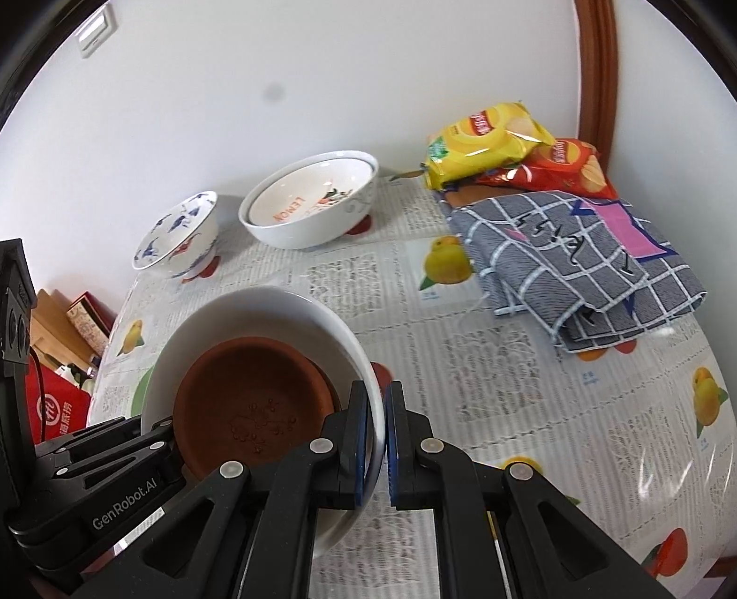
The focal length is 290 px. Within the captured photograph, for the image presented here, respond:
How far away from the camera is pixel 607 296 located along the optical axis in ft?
0.647

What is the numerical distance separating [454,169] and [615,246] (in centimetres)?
22.1

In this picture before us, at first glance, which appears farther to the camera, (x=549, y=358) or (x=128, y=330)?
(x=128, y=330)

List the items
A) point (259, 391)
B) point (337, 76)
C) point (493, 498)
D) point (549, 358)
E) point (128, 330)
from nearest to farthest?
point (493, 498), point (259, 391), point (549, 358), point (337, 76), point (128, 330)

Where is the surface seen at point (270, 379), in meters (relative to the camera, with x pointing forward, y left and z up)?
(0.120, 0.044, -0.035)

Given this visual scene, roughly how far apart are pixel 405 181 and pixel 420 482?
438 millimetres

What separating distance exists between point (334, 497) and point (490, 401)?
6.96 inches

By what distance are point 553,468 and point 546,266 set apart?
0.156 metres

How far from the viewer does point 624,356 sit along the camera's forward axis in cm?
18.5

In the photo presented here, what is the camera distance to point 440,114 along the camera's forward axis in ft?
1.292

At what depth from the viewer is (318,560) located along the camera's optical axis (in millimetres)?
147

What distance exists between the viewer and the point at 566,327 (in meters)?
0.198

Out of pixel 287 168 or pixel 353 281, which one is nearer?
pixel 353 281

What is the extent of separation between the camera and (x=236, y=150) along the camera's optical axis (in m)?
0.403

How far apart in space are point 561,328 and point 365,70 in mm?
426

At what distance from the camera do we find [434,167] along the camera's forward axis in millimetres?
349

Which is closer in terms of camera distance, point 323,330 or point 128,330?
point 323,330

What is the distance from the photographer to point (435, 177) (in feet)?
1.173

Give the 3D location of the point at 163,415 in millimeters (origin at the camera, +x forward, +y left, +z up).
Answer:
(113, 107, -58)

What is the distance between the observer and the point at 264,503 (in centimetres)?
6.1

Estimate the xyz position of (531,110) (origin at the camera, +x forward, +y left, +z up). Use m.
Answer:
(0.377, -0.287, 0.346)

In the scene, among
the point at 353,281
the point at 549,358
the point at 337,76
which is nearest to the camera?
the point at 549,358

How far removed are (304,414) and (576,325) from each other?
21.8 cm
